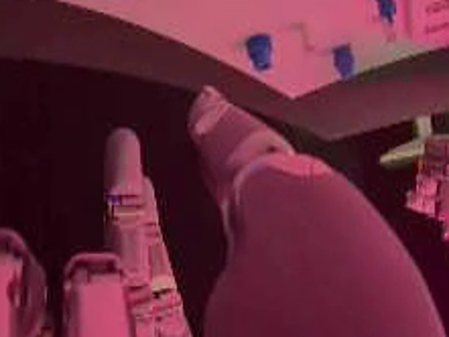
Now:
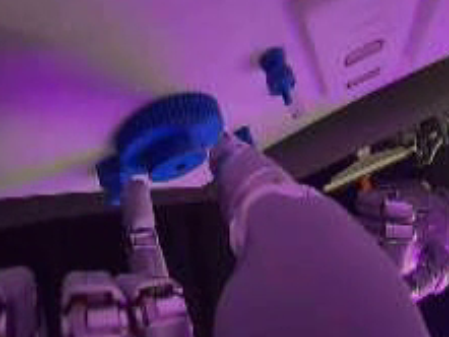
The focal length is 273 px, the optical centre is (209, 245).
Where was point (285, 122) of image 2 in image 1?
[380, 49]
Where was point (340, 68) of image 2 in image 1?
[423, 13]
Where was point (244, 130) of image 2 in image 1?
[347, 47]
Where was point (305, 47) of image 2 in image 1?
out of view
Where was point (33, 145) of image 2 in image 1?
out of view
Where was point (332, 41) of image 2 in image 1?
out of view
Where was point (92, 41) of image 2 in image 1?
out of view
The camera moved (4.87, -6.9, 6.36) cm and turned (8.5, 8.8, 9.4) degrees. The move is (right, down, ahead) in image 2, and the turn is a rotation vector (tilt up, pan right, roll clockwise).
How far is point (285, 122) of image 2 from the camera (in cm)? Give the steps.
Match in image 1: (380, 49)
Lens distortion: too large to triangulate
Depth ≈ 21.6 cm
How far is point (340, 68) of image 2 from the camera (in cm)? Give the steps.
Match in image 1: (423, 13)
Lens distortion: too large to triangulate
Depth ≈ 13.1 cm
